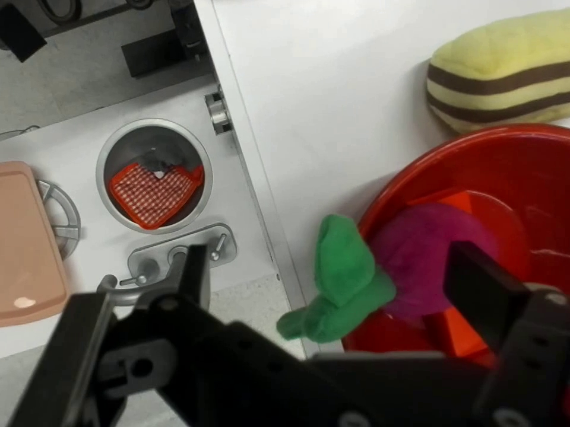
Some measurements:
The spot at pixel column 181, row 126 and the glossy red bowl located at column 542, row 134: distance, in centimeters?
Answer: 48 cm
Report the depth value at the glossy red bowl located at column 542, row 134. Answer in centimeters.
Answer: 19 cm
Depth of the red checked pot holder located at column 153, row 196 from the viewer, in centimeters?
Answer: 61 cm
Find the difference in distance from the camera, the round sink located at column 100, row 172 versus the spot at pixel column 300, row 333. Answer in centimeters.
Answer: 39 cm
I'd like the distance from the camera to the purple toy located at column 421, row 254. Answer in centimeters.
Answer: 20 cm
